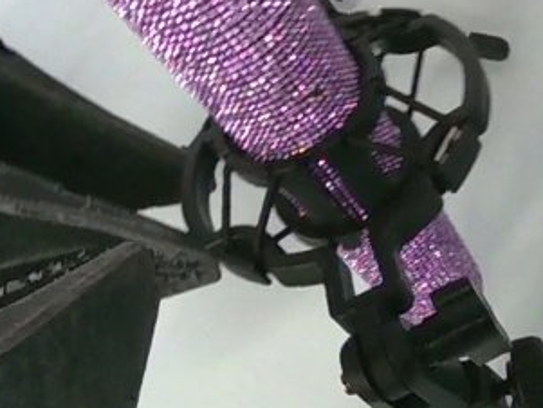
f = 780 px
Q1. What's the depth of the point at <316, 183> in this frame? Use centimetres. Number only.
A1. 20

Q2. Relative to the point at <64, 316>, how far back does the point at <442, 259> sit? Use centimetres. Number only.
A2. 9

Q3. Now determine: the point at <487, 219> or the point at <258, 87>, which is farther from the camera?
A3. point at <487, 219>

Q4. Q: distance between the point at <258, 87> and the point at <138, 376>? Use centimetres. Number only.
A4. 8

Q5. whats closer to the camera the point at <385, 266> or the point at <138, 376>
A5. point at <138, 376>

